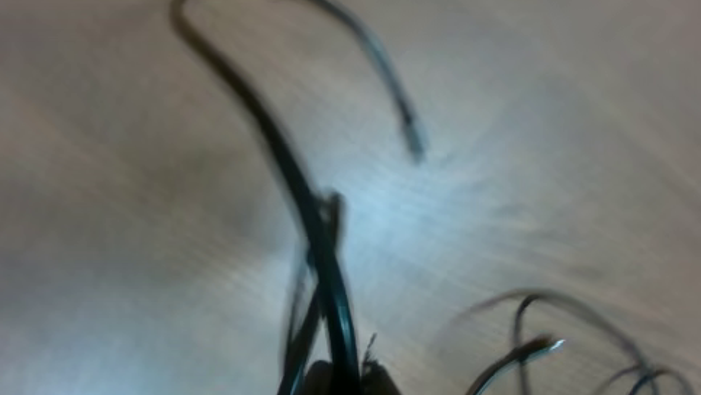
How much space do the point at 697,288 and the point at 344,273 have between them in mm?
279

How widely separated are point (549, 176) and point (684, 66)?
131mm

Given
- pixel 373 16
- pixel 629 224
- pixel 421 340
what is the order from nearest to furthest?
pixel 373 16 → pixel 421 340 → pixel 629 224

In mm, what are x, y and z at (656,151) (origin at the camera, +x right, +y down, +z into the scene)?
(223, -33, 341)

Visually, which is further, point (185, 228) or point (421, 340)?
point (421, 340)

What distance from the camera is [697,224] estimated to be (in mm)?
352

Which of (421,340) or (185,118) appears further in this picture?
(421,340)

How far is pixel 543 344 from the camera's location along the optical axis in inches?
13.26

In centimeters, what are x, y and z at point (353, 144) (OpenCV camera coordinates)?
(0.2, -3.3, 30.1)

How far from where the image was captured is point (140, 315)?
287 mm

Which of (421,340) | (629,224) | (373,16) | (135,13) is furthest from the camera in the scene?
(629,224)

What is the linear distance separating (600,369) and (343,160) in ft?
0.827

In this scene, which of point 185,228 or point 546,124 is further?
point 546,124

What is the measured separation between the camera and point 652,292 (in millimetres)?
350

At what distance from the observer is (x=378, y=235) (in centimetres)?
30.9

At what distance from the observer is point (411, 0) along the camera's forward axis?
301mm

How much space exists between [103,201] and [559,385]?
1.108 ft

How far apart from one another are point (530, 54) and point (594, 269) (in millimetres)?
161

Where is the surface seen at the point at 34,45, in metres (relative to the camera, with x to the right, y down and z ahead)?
(-0.176, -0.084, 0.266)

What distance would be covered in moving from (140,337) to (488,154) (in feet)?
0.829

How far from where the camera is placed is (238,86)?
28.6 centimetres

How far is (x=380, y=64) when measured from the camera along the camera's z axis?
30.0 centimetres

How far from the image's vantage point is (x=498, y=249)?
1.064 ft
